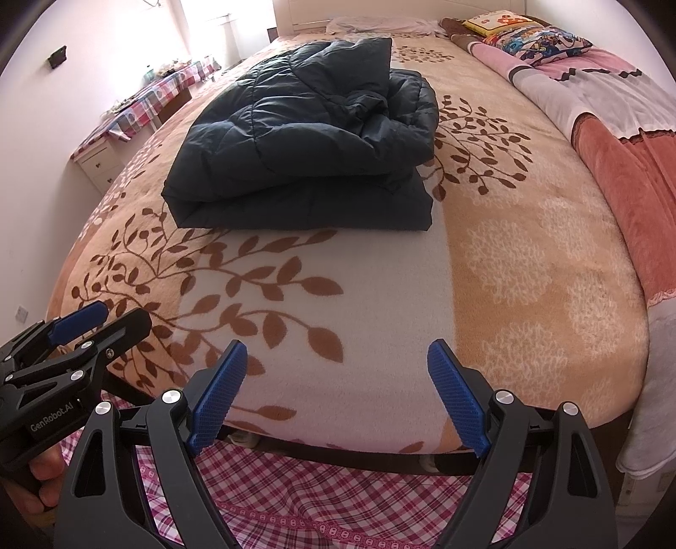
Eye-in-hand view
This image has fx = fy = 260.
(1) what is distance between the spot at pixel [378, 127] and the spot at pixel [293, 366]
Give it in millimetres.
Solution: 196
(2) Tell me the distance from the camera to the spot at pixel [494, 379]. Give it in millimetres.
Solution: 168
(3) Can you estimate how far the spot at pixel [428, 284] is from the spot at pixel [494, 379]? Give it in millimetres.
Solution: 100
(4) Find out if the spot at pixel [428, 284] is farther than 90 mm from the camera
Yes or no?
Solution: Yes.
(5) What distance is the spot at pixel [293, 366] from the camera at? Give it in millimetres.
Solution: 191
(6) i need the depth for the spot at pixel [378, 127]
Give it in millimetres.
Solution: 176
(7) What's the camera's distance to the spot at pixel [413, 366]? Give it in millimetres.
Solution: 183
